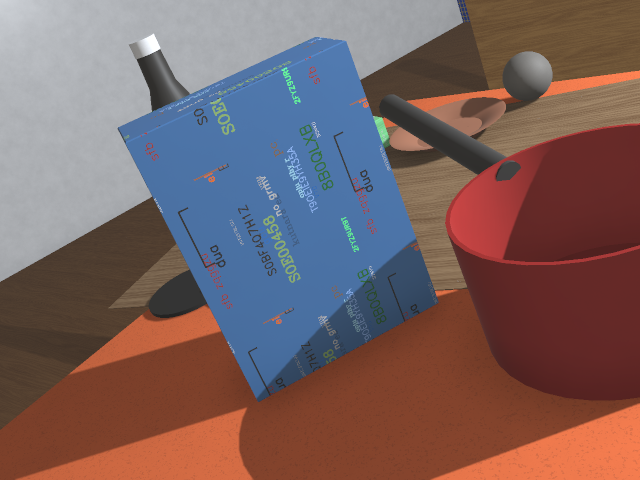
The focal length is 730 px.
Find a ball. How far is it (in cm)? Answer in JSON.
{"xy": [527, 76], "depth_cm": 83.5}
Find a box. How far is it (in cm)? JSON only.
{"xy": [285, 211], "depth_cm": 49.8}
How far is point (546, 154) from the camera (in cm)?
51.6
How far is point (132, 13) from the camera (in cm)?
371.9
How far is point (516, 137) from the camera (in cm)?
78.9
